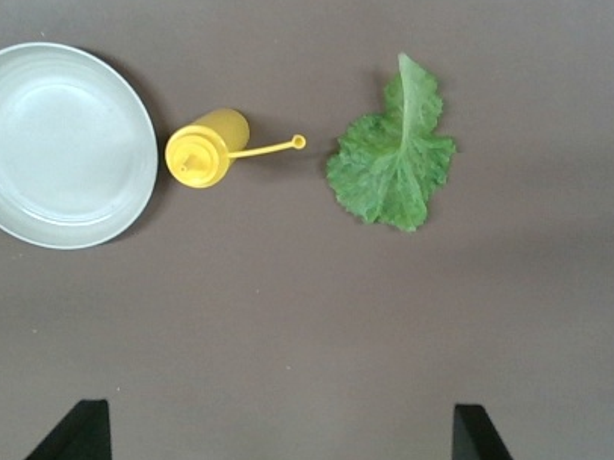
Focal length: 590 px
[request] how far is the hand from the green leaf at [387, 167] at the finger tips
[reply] Approximately 0.418 m
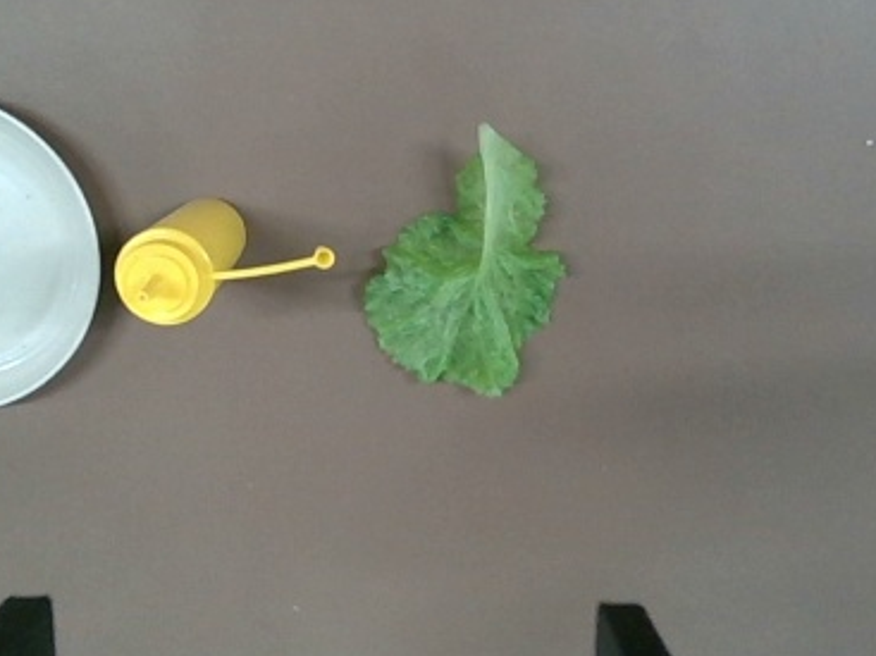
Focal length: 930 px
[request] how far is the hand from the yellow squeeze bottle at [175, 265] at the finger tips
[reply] Approximately 0.288 m
